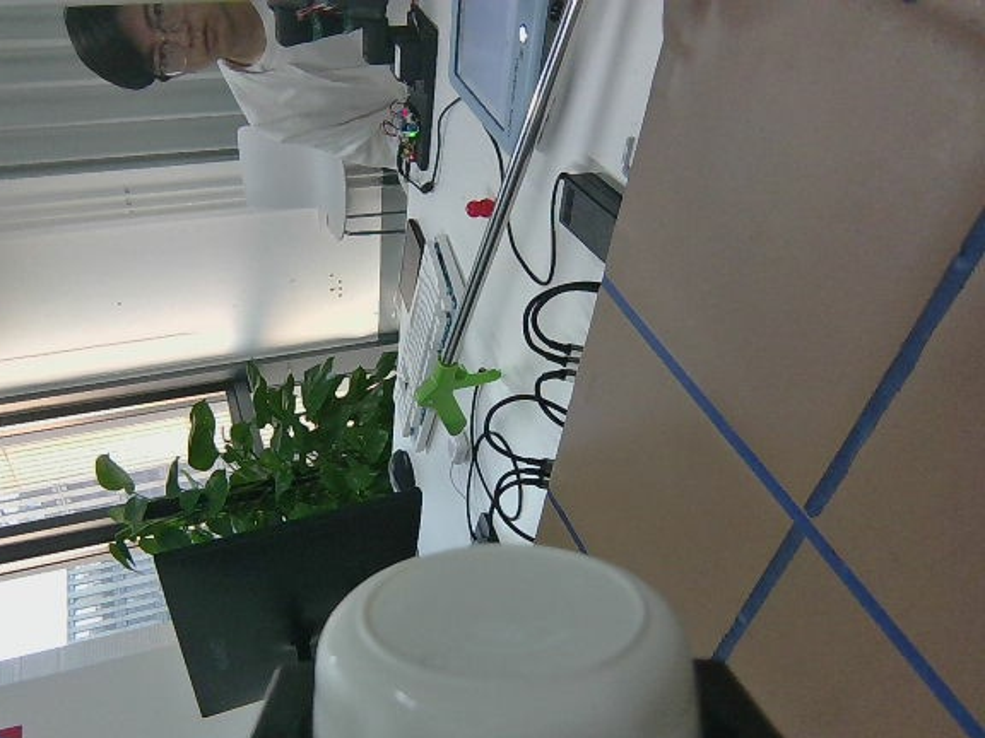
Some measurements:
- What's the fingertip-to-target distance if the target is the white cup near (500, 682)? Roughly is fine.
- 0.05 m.
